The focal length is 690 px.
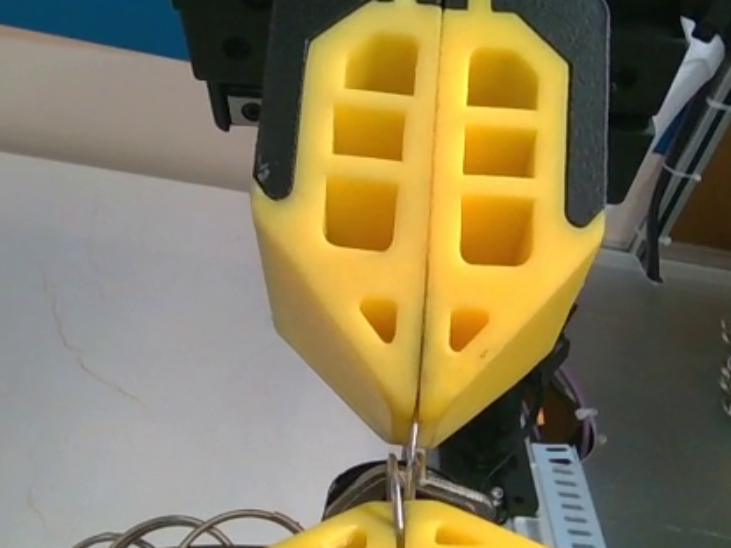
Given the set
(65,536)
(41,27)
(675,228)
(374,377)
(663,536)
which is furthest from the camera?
(675,228)

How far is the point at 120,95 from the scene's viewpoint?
0.735m

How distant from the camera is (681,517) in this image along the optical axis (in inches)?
20.71

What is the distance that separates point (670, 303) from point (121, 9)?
0.656 m

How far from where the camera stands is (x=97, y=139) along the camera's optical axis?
2.504ft

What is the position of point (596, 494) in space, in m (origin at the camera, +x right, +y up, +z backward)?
(0.181, -0.173, -0.529)

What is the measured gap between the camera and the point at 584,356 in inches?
26.02

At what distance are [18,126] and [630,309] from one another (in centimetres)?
69.1

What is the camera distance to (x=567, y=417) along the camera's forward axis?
58.2 cm

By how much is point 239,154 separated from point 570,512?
502 mm

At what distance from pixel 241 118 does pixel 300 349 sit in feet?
0.257

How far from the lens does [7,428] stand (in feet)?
1.574

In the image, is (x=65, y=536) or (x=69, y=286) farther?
(x=69, y=286)

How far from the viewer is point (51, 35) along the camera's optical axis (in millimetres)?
700

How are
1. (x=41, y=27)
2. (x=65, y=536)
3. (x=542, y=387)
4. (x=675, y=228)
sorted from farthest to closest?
(x=675, y=228) > (x=41, y=27) > (x=542, y=387) > (x=65, y=536)

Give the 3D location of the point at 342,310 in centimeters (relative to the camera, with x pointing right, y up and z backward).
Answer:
(-0.3, -0.5, -9.3)

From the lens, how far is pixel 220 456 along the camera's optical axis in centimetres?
49.4

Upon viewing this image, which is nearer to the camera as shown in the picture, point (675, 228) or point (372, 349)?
point (372, 349)

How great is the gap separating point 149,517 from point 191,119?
447 mm

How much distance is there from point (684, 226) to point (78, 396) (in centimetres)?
93.8

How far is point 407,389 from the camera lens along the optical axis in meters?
0.091

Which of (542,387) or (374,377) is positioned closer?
(374,377)

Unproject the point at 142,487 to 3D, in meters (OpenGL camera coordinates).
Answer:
(-0.148, -0.143, -0.463)
